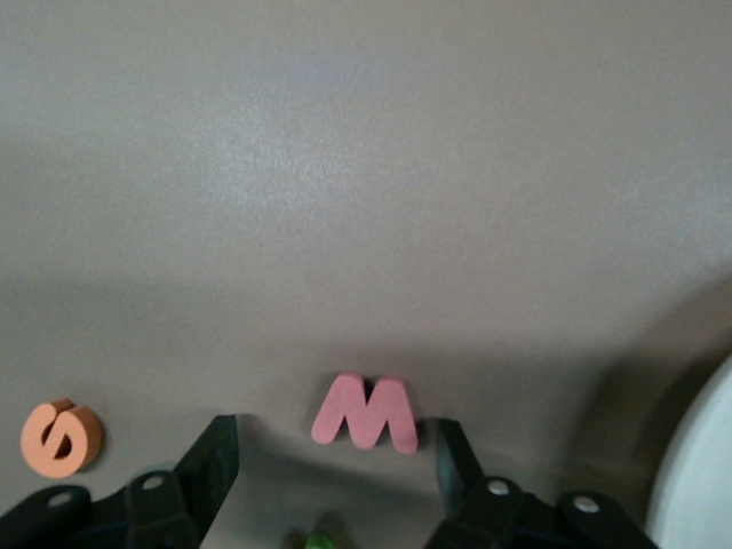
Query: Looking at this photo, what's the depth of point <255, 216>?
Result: Approx. 157 millimetres.
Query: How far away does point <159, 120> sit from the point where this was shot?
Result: Approx. 161 millimetres.
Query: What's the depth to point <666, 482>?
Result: Approx. 120 millimetres.
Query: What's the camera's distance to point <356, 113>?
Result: Approx. 154 millimetres.
